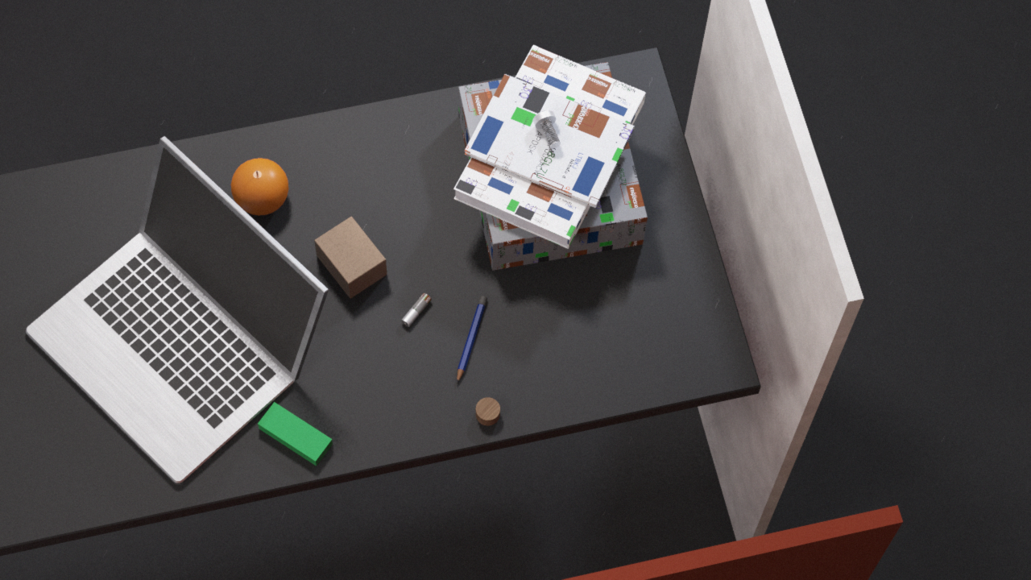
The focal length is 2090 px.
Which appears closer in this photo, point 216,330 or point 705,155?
point 216,330

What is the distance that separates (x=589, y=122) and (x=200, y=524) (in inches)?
45.71

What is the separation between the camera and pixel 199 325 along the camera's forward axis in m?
2.816

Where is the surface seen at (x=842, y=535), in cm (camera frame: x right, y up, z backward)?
(35.9, -26.9, -229.2)

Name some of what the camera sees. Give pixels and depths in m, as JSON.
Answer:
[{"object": "laptop", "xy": [186, 322], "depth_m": 2.817}, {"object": "box", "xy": [350, 257], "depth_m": 2.822}]

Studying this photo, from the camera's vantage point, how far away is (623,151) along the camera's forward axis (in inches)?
112.53

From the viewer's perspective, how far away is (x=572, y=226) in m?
2.776

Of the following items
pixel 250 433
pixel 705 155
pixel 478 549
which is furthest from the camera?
pixel 478 549

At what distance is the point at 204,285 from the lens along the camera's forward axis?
2823mm

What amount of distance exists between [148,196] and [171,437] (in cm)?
32.9

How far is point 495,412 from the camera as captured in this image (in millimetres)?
2766

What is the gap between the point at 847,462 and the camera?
3.642m

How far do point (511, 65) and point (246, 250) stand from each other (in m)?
1.338

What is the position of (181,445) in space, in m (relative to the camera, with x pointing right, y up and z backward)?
(-0.438, -0.204, -2.746)

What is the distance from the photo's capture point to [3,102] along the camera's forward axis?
390.2 cm

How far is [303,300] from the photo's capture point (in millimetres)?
2686

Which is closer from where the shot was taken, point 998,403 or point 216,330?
point 216,330

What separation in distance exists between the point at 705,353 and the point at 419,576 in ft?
3.014
